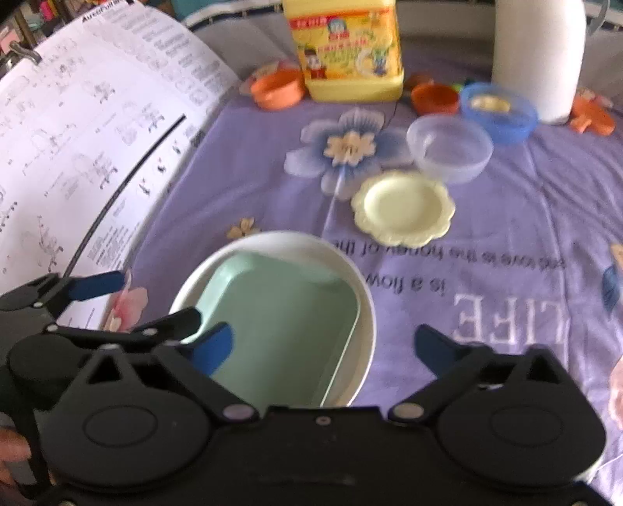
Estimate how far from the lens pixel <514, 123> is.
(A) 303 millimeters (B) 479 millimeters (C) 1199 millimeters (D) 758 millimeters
A

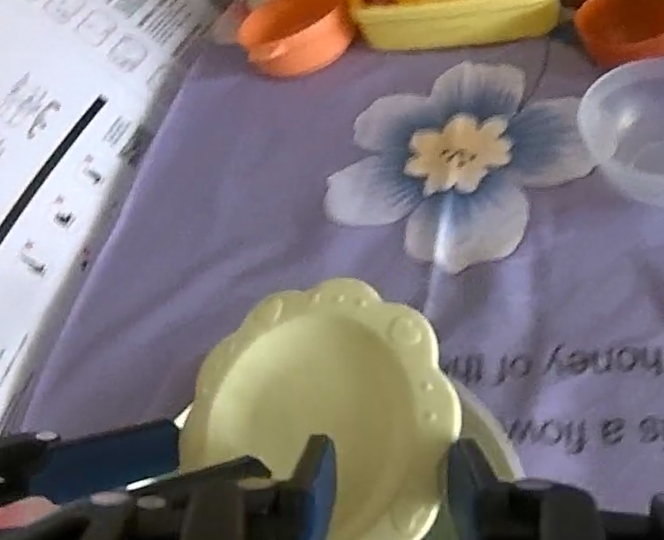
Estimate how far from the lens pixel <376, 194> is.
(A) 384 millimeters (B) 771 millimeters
A

